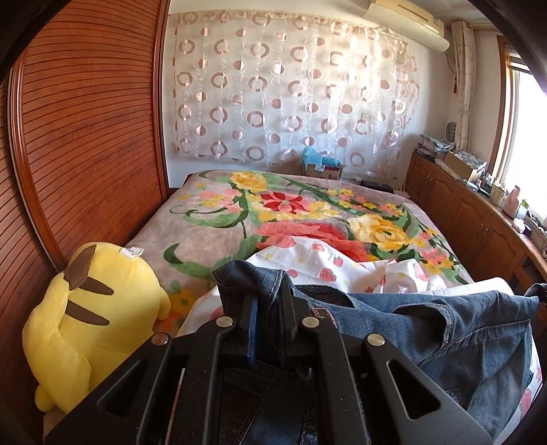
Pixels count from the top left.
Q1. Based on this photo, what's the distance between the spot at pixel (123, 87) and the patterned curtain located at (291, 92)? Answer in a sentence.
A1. Taking depth into account, the spot at pixel (123, 87) and the patterned curtain located at (291, 92) are 1.32 metres apart.

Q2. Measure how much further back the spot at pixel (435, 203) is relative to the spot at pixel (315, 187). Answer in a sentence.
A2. The spot at pixel (435, 203) is more remote from the camera than the spot at pixel (315, 187) by 0.26 metres.

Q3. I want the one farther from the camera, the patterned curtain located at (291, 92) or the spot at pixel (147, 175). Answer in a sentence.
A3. Between the patterned curtain located at (291, 92) and the spot at pixel (147, 175), the more distant from the lens is the patterned curtain located at (291, 92).

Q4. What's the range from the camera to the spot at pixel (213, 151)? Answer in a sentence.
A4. In camera coordinates, the spot at pixel (213, 151) has a depth of 1.72 metres.

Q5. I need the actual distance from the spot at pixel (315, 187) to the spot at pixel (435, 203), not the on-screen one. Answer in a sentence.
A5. As the crow flies, the spot at pixel (315, 187) to the spot at pixel (435, 203) is 1.18 metres.

